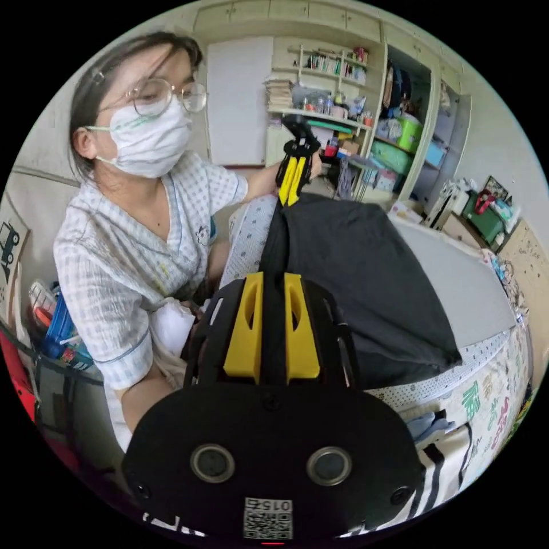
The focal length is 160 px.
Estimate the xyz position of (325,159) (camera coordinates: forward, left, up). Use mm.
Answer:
(2003, -759, 1799)

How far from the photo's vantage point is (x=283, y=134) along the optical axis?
1.495 metres

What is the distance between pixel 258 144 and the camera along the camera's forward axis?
203.0 centimetres

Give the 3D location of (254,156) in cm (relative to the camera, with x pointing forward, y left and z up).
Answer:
(218.5, 35.1, 198.4)

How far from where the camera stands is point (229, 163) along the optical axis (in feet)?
7.528

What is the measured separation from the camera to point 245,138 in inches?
76.49

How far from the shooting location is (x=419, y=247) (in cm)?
46.2

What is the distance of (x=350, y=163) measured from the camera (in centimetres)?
146.7

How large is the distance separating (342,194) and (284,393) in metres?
2.256

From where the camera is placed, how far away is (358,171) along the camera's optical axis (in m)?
1.689

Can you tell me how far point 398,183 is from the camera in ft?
6.029

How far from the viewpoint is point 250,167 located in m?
2.329

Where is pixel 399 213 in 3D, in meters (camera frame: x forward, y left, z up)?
(1.670, -1.642, 0.868)
